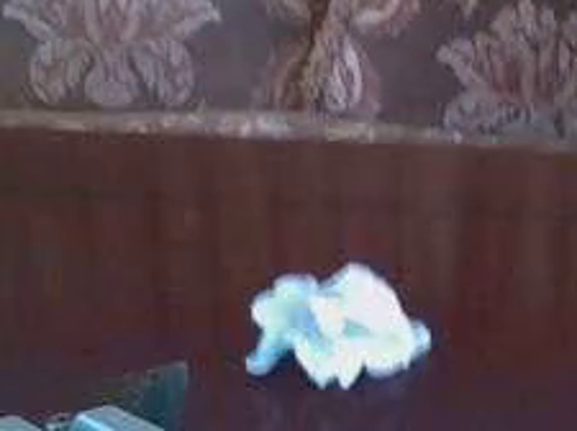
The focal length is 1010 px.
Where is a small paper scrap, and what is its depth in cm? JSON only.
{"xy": [334, 327], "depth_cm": 38.3}
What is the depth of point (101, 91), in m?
1.510
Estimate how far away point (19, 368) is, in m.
0.389
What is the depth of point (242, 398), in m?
0.376
